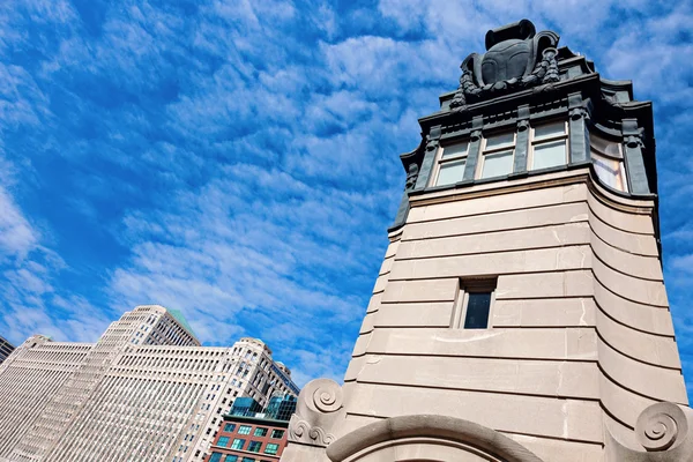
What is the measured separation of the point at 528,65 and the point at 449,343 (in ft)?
28.1

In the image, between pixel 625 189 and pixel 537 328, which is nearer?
pixel 537 328

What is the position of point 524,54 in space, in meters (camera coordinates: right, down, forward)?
(5.06, -4.99, 11.80)

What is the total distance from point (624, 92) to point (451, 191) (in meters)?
5.43

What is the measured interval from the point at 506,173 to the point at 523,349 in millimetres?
4778

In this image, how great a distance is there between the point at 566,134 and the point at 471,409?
23.0ft

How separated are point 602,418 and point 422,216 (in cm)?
566

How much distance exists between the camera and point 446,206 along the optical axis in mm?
9977

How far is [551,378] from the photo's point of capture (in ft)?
19.7

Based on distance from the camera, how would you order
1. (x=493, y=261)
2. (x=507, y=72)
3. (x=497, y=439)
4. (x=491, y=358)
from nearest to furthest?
1. (x=497, y=439)
2. (x=491, y=358)
3. (x=493, y=261)
4. (x=507, y=72)

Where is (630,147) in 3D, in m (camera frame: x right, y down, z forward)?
(6.54, -1.93, 9.61)

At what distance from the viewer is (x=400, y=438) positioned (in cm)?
614

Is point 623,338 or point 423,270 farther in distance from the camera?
point 423,270

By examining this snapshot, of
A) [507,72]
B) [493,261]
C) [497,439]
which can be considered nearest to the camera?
[497,439]

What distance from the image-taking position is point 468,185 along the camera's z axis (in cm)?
995

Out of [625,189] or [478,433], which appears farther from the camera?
[625,189]

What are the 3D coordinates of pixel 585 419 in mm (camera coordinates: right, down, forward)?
(3105, 2458, 5422)

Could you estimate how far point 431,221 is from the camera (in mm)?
9805

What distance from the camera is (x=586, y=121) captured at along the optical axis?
9.79 m

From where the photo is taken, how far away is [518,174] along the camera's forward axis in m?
9.34

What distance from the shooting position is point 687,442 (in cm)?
468

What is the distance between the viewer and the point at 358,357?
830cm

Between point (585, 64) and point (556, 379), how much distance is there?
959cm
